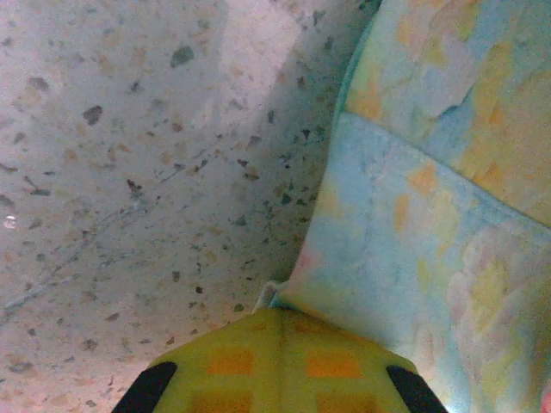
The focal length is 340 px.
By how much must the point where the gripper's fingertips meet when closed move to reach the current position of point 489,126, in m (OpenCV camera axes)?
(0.059, -0.057, 0.001)

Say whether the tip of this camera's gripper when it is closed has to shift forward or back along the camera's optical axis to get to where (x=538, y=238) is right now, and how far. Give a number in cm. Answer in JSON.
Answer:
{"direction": "forward", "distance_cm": 2.5}

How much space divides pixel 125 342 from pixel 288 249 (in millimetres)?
46

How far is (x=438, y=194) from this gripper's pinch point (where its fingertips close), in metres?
0.06

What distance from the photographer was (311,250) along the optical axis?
0.08 m

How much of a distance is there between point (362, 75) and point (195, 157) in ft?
0.13

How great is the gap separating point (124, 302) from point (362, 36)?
78 mm

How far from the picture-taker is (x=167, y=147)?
65mm

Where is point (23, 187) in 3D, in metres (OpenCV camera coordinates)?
(-0.046, -0.003, 0.060)

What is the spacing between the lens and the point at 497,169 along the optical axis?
0.10 meters

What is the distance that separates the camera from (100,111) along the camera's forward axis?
0.06m

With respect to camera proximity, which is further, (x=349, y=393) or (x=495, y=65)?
(x=495, y=65)

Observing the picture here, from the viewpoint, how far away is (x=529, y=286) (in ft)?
0.42

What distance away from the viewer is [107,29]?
54 mm

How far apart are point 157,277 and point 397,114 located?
68 millimetres

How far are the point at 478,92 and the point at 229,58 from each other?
0.223ft

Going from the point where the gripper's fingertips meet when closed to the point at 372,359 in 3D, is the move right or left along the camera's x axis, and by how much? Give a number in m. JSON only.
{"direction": "right", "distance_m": 0.017}

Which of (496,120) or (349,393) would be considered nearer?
(349,393)

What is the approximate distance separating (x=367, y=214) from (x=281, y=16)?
4.8cm

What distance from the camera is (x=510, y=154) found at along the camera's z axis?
3.93 inches

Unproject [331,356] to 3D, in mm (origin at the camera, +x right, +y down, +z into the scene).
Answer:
(11, 30, 67)

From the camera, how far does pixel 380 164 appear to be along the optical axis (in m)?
0.08

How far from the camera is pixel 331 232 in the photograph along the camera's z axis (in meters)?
0.08

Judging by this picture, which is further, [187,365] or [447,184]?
[447,184]

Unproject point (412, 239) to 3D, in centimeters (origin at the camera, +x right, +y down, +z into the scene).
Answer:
(3.9, 0.9, 9.4)
